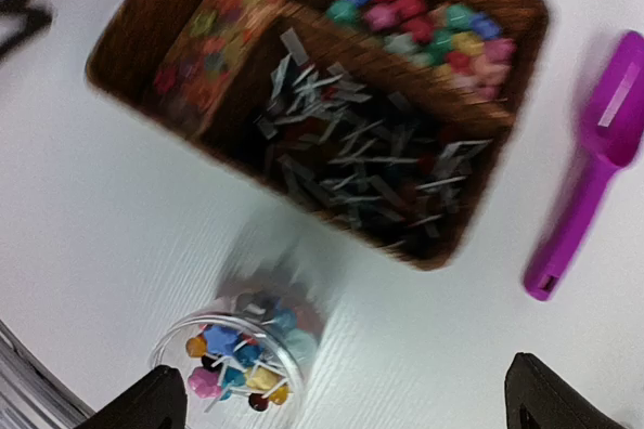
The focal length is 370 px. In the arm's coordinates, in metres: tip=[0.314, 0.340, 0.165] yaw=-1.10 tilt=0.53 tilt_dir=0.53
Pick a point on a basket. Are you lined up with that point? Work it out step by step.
Basket: pixel (504, 135)
Spot straight below the gripper: (344, 291)
Gap right in the image ~ 0.089 m
Gap up in the image ~ 0.093 m
Image right, in the arm's axes = (cos(yaw), sin(yaw)) = (cos(-1.10), sin(-1.10)) = (0.454, -0.891)
Image up, in the arm's axes = (-sin(yaw), cos(yaw)) = (0.891, 0.454)
Move = gap right * image right + gap up * image up = 0.089 * (0.454, -0.891) + 0.093 * (0.891, 0.454) = (0.123, -0.037) m
New position = tip + move = (0.314, 0.340) + (0.123, -0.037) = (0.437, 0.303) m
Distance to move = sqrt(0.123**2 + (-0.037)**2) = 0.128 m
Lined up (within 0.02 m)? 0.128 >= 0.02, so no
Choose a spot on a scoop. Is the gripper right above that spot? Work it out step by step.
Scoop: pixel (596, 157)
Spot straight below the gripper: (344, 291)
Gap right in the image ~ 0.179 m
Gap up in the image ~ 0.089 m
Image right, in the arm's axes = (cos(yaw), sin(yaw)) = (cos(-1.10), sin(-1.10)) = (0.454, -0.891)
Image up, in the arm's axes = (-sin(yaw), cos(yaw)) = (0.891, 0.454)
Move = gap right * image right + gap up * image up = 0.179 * (0.454, -0.891) + 0.089 * (0.891, 0.454) = (0.161, -0.119) m
New position = tip + move = (0.314, 0.340) + (0.161, -0.119) = (0.475, 0.221) m
Distance to move = sqrt(0.161**2 + (-0.119)**2) = 0.200 m
Lined up (within 0.02 m)? 0.200 >= 0.02, so no
